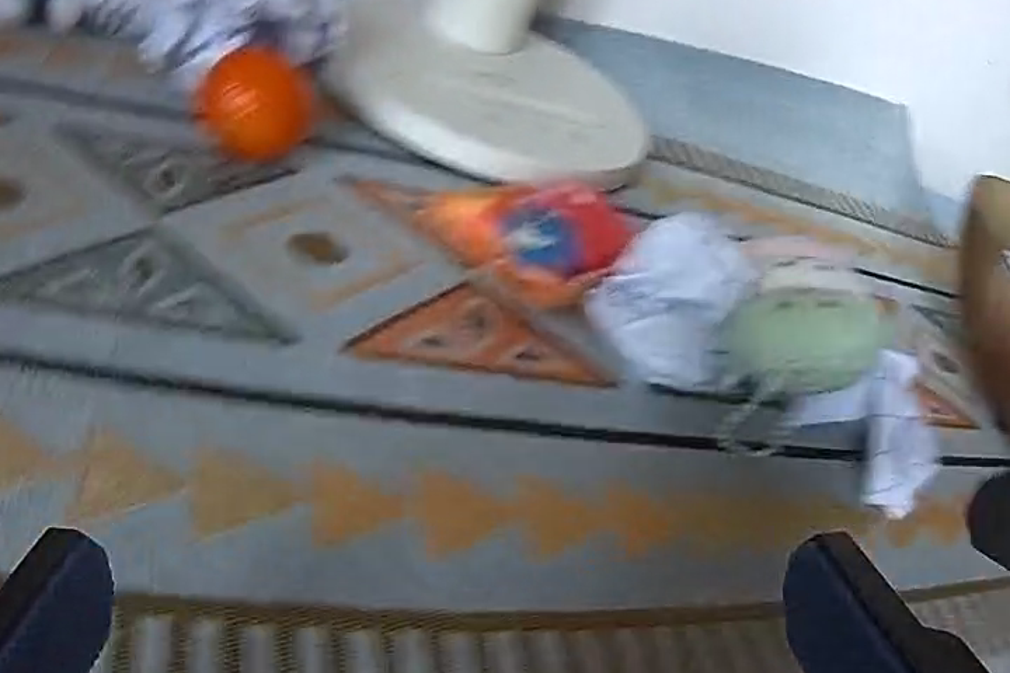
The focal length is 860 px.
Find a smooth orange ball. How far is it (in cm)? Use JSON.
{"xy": [257, 103], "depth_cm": 26.4}
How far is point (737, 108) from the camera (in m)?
0.497
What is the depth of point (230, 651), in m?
0.152
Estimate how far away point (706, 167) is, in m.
0.427
